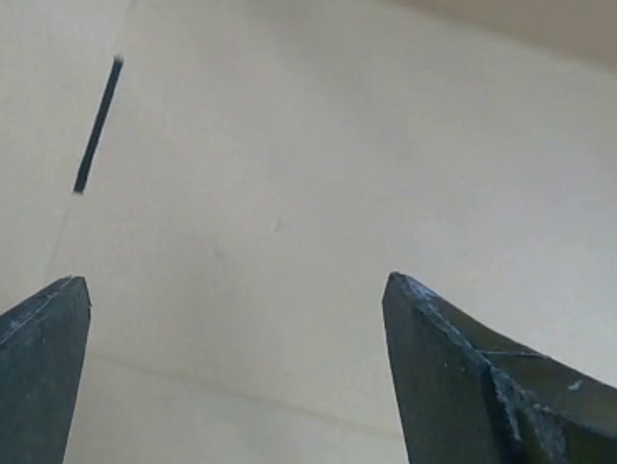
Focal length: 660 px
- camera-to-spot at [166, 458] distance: 261 mm
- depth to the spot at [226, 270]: 292 mm
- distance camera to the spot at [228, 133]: 279 mm
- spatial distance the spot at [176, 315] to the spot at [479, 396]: 202 mm
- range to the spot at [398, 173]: 290 mm
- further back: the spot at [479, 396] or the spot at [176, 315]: the spot at [176, 315]
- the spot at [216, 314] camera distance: 285 mm
